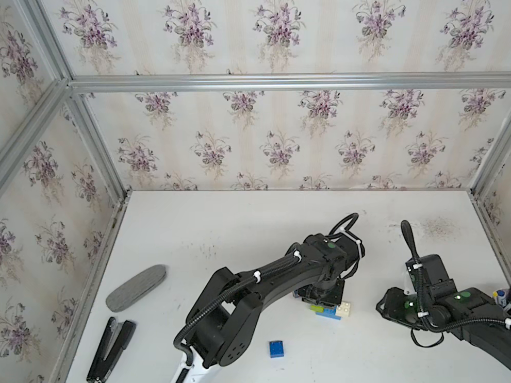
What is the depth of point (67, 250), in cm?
98.4
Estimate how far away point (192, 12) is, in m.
0.86
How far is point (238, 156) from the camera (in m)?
1.16
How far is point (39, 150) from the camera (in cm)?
87.7
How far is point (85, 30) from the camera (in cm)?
87.3
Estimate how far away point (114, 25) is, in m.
0.87
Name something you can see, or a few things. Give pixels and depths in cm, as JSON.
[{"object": "dark blue square lego brick", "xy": [276, 346], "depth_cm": 87.8}, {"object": "grey fabric pencil case", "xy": [130, 290], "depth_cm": 94.6}, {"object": "black stapler", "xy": [118, 336], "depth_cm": 88.1}]
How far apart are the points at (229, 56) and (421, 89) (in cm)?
51.4
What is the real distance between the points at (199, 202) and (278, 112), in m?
0.39
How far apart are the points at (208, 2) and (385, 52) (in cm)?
43.8
